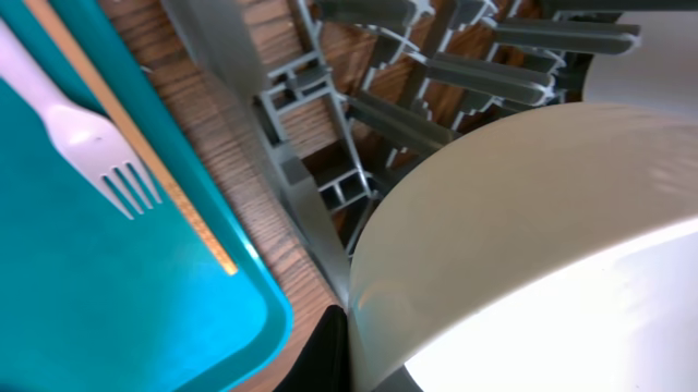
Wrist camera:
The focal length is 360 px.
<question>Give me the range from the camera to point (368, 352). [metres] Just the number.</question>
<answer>0.066</answer>
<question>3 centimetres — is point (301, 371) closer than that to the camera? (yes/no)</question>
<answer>No</answer>
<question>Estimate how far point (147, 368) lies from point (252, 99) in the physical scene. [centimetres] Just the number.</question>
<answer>22.7</answer>
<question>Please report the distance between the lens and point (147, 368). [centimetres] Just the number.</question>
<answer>23.3</answer>
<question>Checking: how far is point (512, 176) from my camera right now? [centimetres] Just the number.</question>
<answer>6.0</answer>
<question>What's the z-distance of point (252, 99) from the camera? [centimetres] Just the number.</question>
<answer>9.1</answer>
